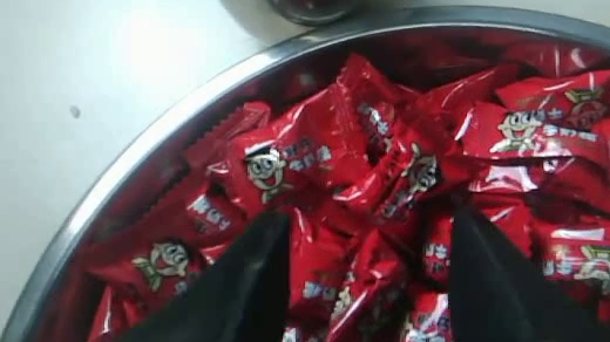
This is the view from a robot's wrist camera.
Query: How far past the fingertips, in the pointing direction, is the bright red candy seen at <577, 101>? Tell me briefly.
Result: Estimated 2.2 inches.
Query: Teleop check: in the wrist view, should I jog up or down to line up with the bright red candy seen at <577, 101>, and how far? Tell me briefly.
Result: Shift 0.5 inches up to line up.
Query: Should the TCP slide left or right to align with the bright red candy seen at <577, 101>? Tell me briefly.
Result: I'm going with right.
Query: Give the end-effector-frame move to the steel bowl seen at <51, 320>, all three parts. Tell me briefly.
Result: 3.4 inches to the left, 1.6 inches down and 1.0 inches forward from the fingertips.
